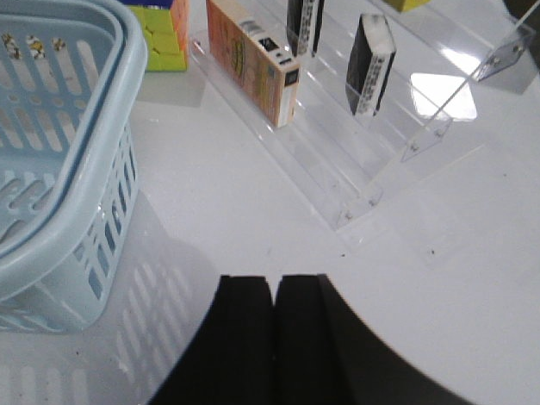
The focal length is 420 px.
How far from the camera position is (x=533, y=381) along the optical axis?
0.356 m

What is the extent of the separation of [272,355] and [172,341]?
289mm

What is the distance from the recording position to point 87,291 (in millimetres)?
299

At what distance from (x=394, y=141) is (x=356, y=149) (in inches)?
1.91

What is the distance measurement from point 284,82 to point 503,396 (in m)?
0.334

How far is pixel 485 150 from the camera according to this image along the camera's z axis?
0.492 metres

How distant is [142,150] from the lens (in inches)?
17.94

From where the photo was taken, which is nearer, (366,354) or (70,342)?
(366,354)

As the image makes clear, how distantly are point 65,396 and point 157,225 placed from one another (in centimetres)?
15.6

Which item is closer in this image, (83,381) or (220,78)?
(83,381)

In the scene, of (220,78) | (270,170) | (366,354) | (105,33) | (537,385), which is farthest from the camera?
(220,78)

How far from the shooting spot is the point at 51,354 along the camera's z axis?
1.116ft

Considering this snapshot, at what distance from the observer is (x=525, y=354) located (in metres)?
0.367

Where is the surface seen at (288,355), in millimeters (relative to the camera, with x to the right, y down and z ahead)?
(4, 31, 86)

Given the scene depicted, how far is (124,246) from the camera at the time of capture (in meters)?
0.394

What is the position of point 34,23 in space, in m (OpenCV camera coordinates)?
(-0.170, -0.129, 0.305)

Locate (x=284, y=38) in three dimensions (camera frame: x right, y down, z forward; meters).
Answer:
(0.015, -0.172, 0.442)

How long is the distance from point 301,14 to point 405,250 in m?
0.247

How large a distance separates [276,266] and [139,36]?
22.5cm

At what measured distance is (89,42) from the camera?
1.024 ft

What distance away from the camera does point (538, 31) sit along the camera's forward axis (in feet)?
1.095

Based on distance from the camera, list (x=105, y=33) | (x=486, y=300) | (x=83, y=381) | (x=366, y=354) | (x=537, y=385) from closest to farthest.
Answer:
1. (x=366, y=354)
2. (x=105, y=33)
3. (x=83, y=381)
4. (x=537, y=385)
5. (x=486, y=300)

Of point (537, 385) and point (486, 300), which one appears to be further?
point (486, 300)
